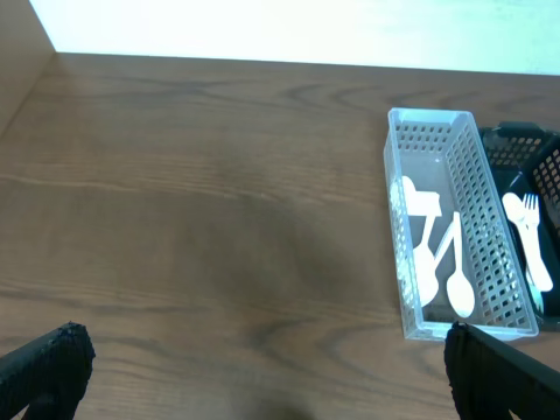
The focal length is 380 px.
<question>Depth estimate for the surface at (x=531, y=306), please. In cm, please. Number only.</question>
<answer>43.3</answer>
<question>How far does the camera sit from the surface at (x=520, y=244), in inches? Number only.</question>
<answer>22.0</answer>
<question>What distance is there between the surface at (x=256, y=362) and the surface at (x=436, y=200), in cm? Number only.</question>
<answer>36.9</answer>
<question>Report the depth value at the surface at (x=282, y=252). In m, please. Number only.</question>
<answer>0.554</answer>
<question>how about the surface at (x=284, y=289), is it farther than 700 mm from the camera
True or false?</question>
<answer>false</answer>
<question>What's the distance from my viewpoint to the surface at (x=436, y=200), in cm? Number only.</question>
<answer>60.5</answer>
